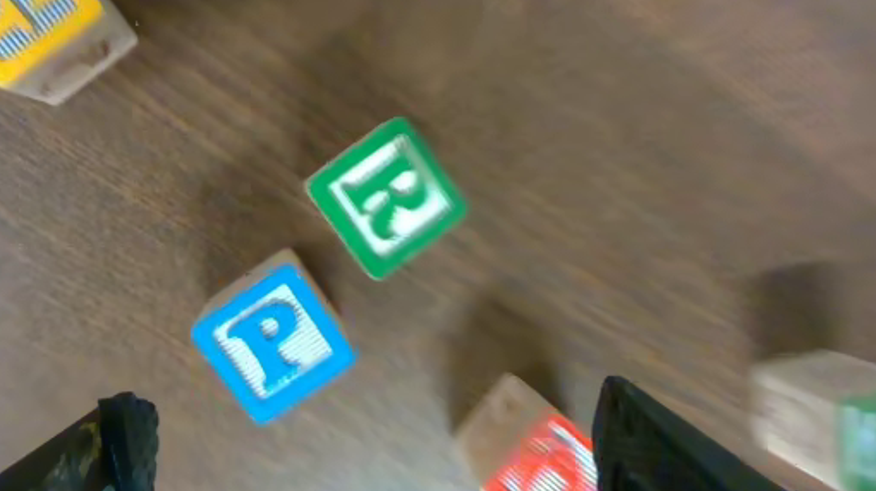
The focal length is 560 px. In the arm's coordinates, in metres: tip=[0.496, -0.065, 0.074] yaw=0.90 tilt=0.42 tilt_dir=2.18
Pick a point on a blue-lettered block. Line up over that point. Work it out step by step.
Blue-lettered block: pixel (277, 351)
Spot straight below the gripper: (328, 346)
Gap right in the picture ≈ -0.013 m
Gap up in the picture ≈ -0.001 m
Picture right, in the arm's axes = (cos(yaw), sin(yaw)) = (cos(0.90), sin(0.90)) = (0.622, 0.783)
Picture up, in the arm's axes = (-sin(yaw), cos(yaw)) = (-0.783, 0.622)
Move = gap right × picture right + gap up × picture up = -0.013 × (0.622, 0.783) + (-0.001) × (-0.783, 0.622) = (-0.007, -0.011) m
New position = tip + move = (0.496, -0.065) + (-0.007, -0.011) = (0.489, -0.076) m
Length of the move = √((-0.007)² + (-0.011)²) = 0.013 m
Lined up to begin with (within 0.02 m)? 0.013 < 0.02, so yes
